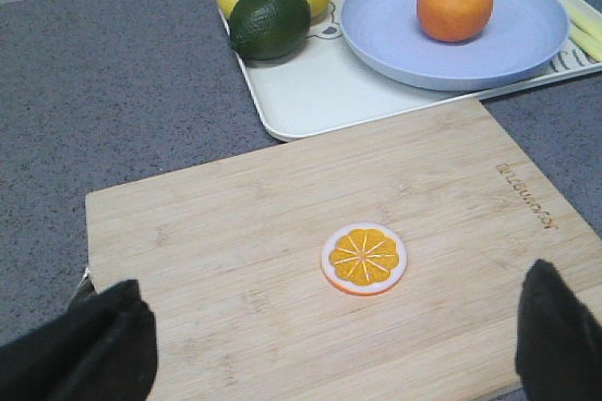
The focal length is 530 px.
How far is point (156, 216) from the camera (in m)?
0.383
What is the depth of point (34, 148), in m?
0.457
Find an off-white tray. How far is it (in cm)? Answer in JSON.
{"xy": [316, 92], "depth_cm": 50.1}
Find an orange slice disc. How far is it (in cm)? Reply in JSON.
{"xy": [364, 255], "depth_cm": 35.3}
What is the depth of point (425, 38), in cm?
56.1
